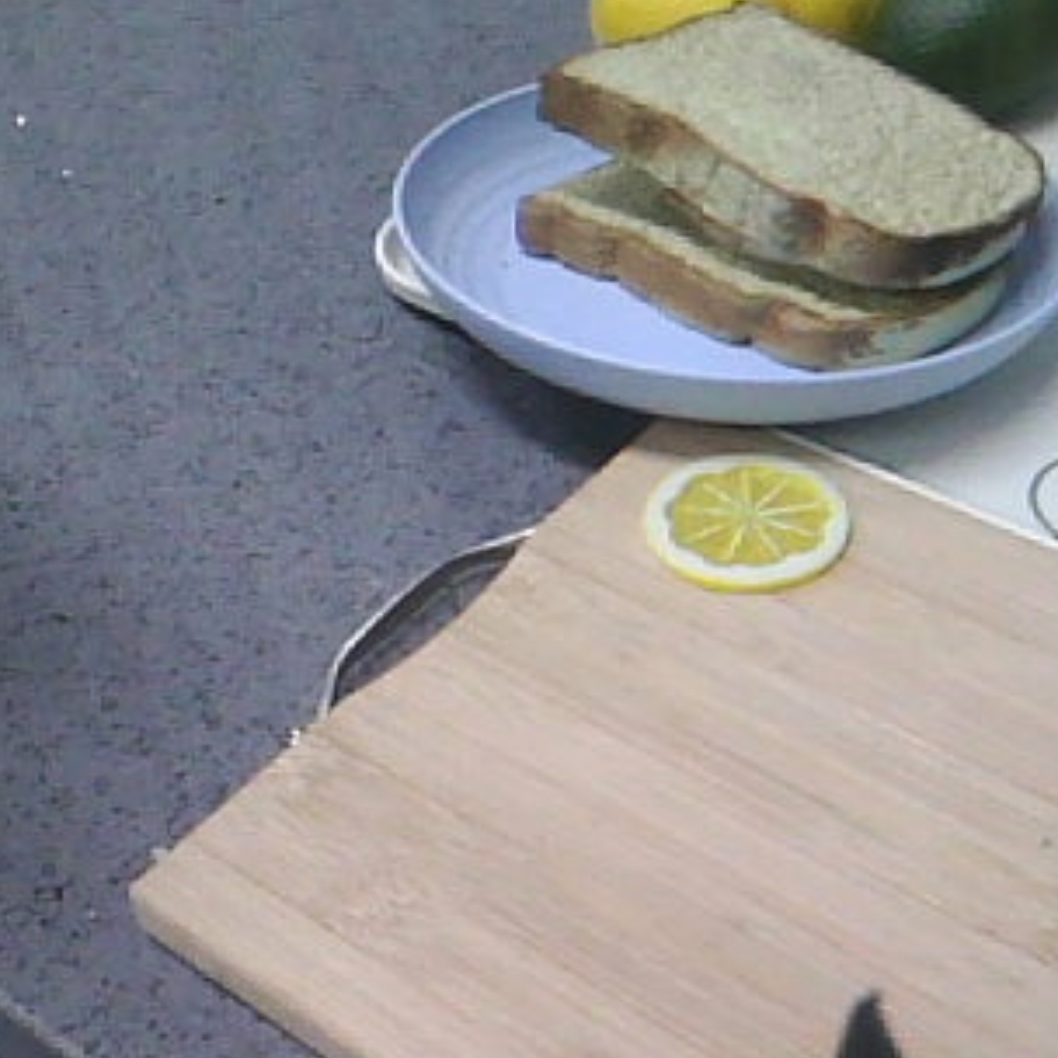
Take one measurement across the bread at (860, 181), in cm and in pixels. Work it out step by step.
True size ~ 14.8 cm
Edge pixels: (596, 49), (1004, 253)
Size in the image = sqrt((1004 - 596)**2 + (253 - 49)**2) = 456 px
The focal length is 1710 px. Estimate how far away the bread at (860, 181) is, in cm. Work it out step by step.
Distance from the camera = focal length * true size / size in the image = 1710 * 14.8 / 456 = 55.5 cm
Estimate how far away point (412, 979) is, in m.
0.391
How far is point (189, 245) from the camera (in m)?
0.636
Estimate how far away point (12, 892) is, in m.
0.433
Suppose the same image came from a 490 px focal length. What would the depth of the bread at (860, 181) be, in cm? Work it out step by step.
Distance from the camera = focal length * true size / size in the image = 490 * 14.8 / 456 = 15.9 cm
